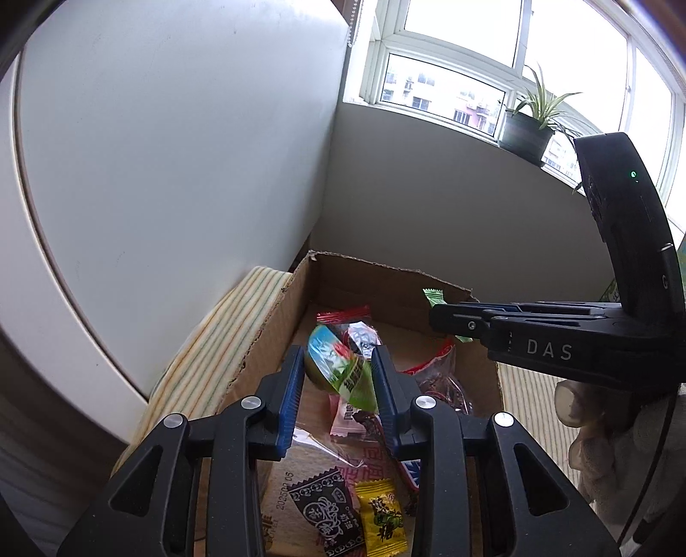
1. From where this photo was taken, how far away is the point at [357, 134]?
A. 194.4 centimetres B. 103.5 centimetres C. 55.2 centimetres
C
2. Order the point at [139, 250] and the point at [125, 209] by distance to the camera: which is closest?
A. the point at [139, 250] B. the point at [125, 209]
B
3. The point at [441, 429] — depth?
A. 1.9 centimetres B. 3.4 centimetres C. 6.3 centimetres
C
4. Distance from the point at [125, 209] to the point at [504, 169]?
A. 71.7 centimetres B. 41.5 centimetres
A
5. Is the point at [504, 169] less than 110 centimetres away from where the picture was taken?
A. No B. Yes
B
